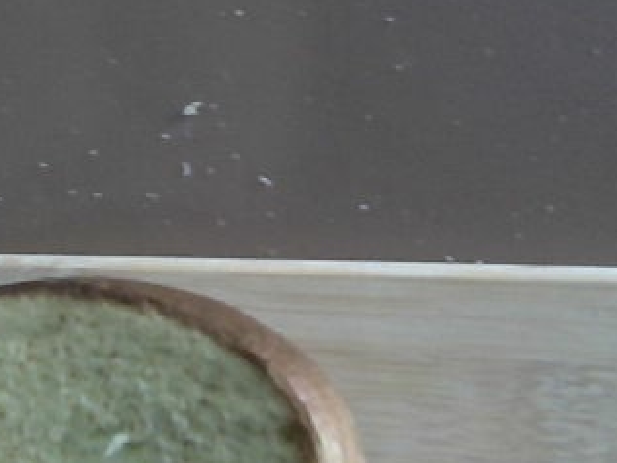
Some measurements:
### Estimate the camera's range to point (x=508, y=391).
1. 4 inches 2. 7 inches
2.

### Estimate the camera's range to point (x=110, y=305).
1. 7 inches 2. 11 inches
1.

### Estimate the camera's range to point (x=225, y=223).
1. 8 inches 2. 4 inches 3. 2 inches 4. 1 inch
1.

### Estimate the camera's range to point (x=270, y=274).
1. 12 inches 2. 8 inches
2.

